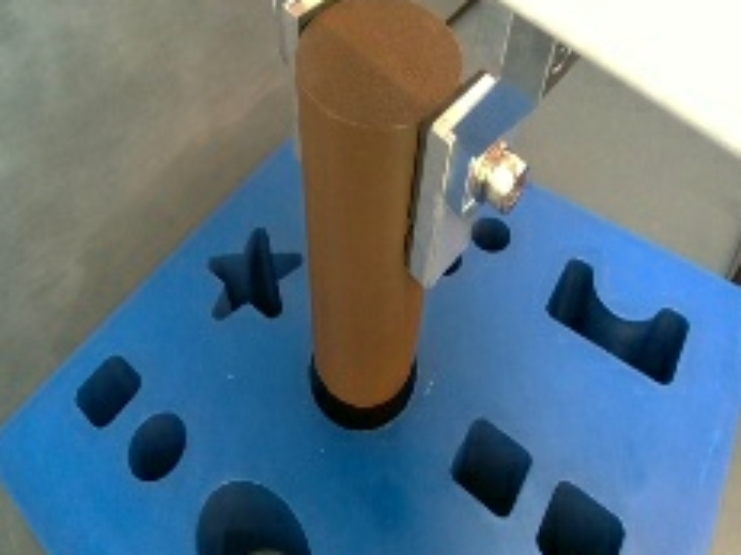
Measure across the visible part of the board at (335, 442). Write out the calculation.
Physical size: about 25.7 cm
Edge pixels: (41, 389), (716, 512)
Apparent size = sqrt((716 - 41)^2 + (512 - 389)^2) = 686 px
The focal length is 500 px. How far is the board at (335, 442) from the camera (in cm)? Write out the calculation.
Depth = focal length * physical size / apparent size = 500 * 25.7 / 686 = 18.7 cm
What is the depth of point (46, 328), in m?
0.269
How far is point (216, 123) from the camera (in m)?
0.325
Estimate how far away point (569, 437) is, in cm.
18.3
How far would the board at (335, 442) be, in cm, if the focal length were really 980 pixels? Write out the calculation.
Depth = focal length * physical size / apparent size = 980 * 25.7 / 686 = 36.7 cm
